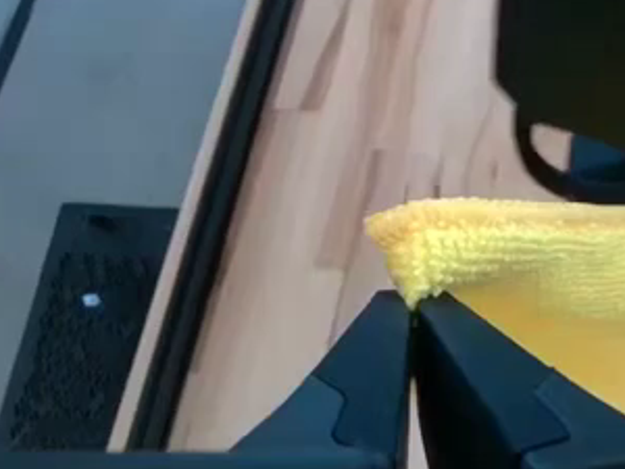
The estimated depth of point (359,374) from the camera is 0.07 m.
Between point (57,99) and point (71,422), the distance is 1.26 m.
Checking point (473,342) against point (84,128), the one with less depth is point (473,342).
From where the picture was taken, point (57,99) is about 1.85 m away.
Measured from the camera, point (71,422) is 0.81 m away.
